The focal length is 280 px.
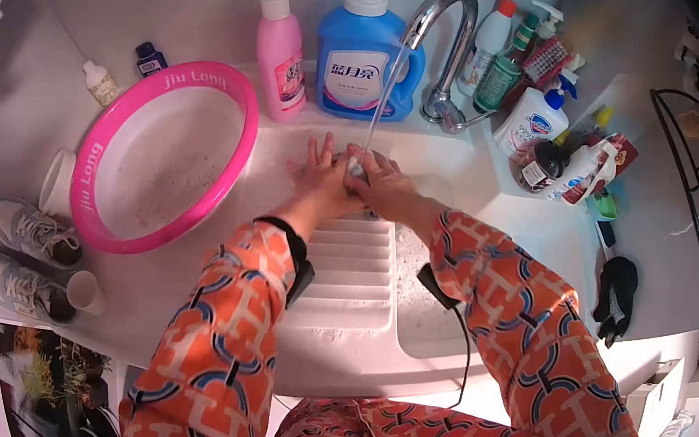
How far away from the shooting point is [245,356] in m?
0.180

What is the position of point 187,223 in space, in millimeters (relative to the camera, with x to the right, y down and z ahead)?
(-188, 4, 287)

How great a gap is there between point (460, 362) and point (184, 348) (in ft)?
1.235

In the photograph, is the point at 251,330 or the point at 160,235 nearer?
the point at 251,330

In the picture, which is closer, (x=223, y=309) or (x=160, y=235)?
(x=223, y=309)

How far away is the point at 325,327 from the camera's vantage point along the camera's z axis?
1.218 ft

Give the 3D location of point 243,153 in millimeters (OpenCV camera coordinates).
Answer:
(-134, -85, 333)

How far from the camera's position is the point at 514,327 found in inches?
8.06

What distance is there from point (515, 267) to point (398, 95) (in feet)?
1.148

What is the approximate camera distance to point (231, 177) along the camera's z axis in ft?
1.049

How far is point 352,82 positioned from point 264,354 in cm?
40.7

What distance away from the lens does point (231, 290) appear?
202 mm

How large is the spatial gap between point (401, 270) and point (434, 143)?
10.89 inches

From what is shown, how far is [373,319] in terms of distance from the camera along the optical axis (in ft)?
1.252

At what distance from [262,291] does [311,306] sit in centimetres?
16.9

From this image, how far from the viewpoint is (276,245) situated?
0.860 ft

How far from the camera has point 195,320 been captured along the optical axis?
0.172 metres

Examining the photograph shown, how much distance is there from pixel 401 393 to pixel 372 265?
0.199 meters

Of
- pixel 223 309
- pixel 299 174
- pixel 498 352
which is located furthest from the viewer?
pixel 299 174

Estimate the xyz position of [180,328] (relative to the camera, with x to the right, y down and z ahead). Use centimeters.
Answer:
(-12.2, 8.0, 16.5)

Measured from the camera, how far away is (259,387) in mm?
174

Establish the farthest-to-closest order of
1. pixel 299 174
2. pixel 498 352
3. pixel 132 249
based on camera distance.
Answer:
1. pixel 299 174
2. pixel 132 249
3. pixel 498 352
